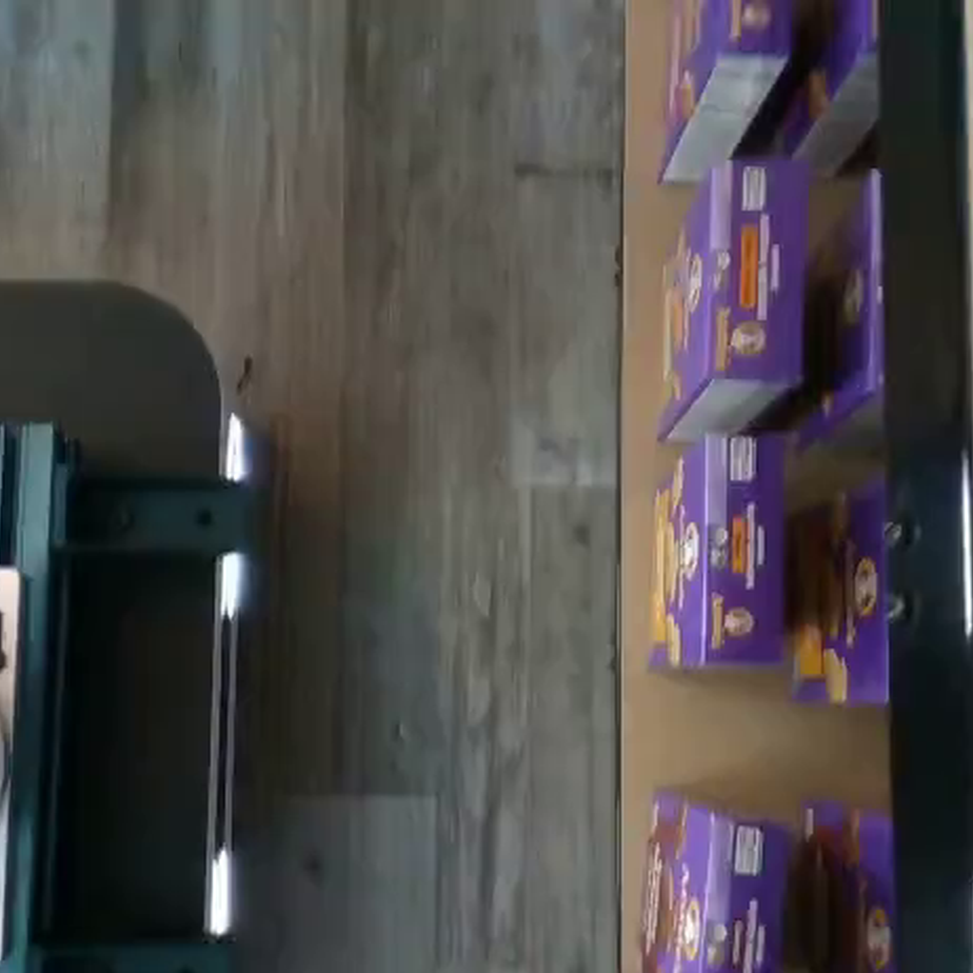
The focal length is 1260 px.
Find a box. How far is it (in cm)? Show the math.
Position in the image: (721, 504)
Opposite edges: (717, 437), (717, 664)
Size in pixels = 664 − 437 = 227 px
Actual size ≈ 13.4 cm
Depth = focal length × actual size ÷ size in pixels = 1260 × 13.4 ÷ 227 = 74.4 cm
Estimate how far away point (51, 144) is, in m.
1.065
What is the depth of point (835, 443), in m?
0.884
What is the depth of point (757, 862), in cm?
71.4
